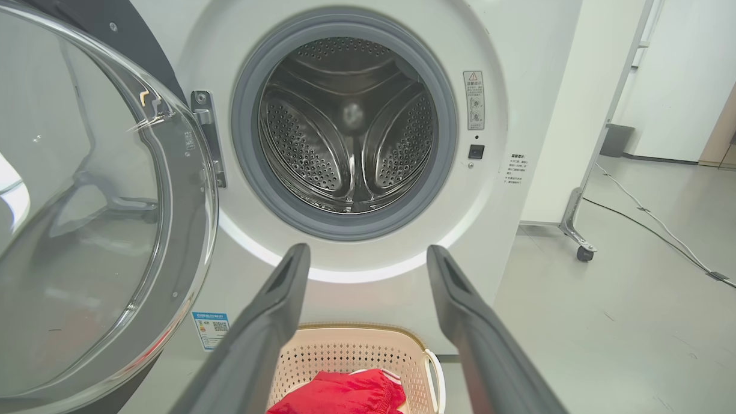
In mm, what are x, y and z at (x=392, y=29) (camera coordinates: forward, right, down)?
(381, 31, -226)

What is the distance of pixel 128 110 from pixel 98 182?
0.237 feet

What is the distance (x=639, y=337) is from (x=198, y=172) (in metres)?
1.06

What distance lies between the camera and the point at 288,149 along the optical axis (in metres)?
0.50

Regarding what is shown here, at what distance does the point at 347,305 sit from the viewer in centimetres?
53.2

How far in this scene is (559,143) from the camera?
3.344 ft

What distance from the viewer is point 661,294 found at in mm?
878

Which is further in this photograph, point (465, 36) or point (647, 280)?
point (647, 280)

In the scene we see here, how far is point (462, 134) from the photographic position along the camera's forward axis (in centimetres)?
41.2

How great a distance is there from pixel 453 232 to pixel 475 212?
1.83 inches

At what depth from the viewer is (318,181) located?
19.91 inches

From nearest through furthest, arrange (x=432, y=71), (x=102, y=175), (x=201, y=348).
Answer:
(x=102, y=175)
(x=432, y=71)
(x=201, y=348)

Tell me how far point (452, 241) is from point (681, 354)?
75.6 centimetres

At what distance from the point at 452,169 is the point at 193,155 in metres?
0.33

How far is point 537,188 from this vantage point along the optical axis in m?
1.09

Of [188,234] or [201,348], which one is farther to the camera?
[201,348]

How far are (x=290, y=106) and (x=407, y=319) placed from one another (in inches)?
17.13

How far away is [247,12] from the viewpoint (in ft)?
1.20

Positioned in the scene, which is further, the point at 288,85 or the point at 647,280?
the point at 647,280

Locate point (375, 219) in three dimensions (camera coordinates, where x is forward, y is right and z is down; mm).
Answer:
(469, 12, 20)

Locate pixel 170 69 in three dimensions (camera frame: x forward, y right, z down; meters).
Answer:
(0.335, -0.223, -0.156)

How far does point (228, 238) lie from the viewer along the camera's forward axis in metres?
0.46

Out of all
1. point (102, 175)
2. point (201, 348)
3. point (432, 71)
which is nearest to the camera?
point (102, 175)
